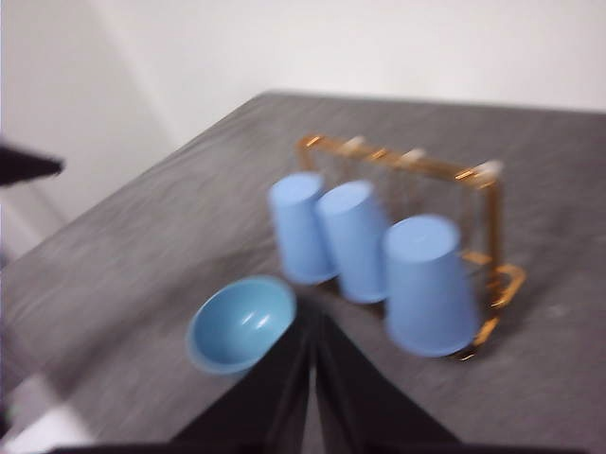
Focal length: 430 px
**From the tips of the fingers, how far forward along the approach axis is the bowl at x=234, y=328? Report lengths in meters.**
Approximately 0.325 meters.

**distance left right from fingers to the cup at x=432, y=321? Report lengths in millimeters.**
Looks like 103 millimeters to the right.

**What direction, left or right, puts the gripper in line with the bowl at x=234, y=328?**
The bowl at x=234, y=328? left.

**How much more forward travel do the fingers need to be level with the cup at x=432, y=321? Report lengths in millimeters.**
Around 204 millimeters forward.

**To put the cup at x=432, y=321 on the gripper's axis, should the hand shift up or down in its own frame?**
In the end effector's frame, the vertical direction toward the cup at x=432, y=321 is down.

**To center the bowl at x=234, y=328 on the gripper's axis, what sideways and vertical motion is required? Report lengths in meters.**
It's 0.091 meters to the left and 0.226 meters down.

